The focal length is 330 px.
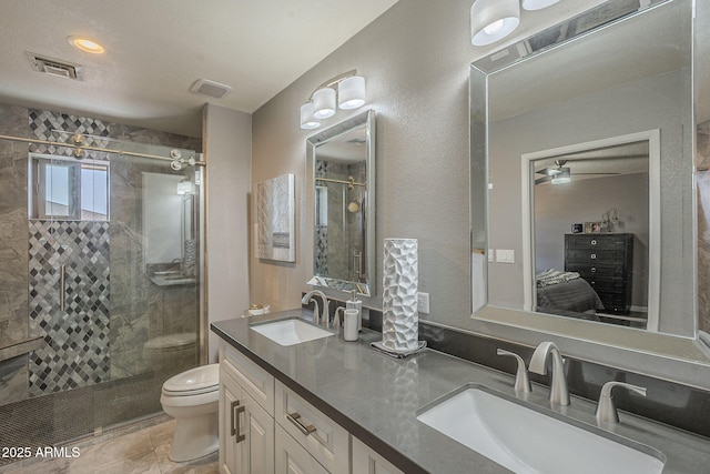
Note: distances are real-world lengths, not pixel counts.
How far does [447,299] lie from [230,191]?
7.23 ft

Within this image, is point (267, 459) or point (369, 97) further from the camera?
point (369, 97)

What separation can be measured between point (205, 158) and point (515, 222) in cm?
247

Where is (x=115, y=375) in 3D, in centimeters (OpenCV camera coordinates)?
(-183, 106, 248)

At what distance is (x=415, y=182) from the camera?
4.76 feet

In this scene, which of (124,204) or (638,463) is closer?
(638,463)

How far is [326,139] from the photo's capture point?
1.98 m

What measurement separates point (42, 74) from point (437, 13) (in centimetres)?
258

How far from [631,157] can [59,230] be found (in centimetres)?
351

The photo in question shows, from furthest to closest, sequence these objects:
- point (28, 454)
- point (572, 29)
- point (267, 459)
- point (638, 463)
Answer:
point (28, 454) > point (267, 459) > point (572, 29) > point (638, 463)

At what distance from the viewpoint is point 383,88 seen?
1.62 m

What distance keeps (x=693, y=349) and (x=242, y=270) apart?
2.78 meters

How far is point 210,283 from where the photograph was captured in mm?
2689

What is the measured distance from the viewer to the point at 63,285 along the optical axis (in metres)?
2.41

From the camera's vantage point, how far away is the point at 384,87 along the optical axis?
161cm

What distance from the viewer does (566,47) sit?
100cm

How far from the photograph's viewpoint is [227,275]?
9.18 feet

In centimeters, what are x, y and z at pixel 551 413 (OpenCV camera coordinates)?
(52, 46, 85)

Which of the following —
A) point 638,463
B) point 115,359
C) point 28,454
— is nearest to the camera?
point 638,463

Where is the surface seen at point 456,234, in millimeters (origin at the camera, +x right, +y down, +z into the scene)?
(403, -9, 1289)

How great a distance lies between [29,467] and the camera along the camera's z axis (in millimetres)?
1935

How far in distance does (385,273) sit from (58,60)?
2.41m

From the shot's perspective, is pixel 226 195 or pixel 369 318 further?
pixel 226 195
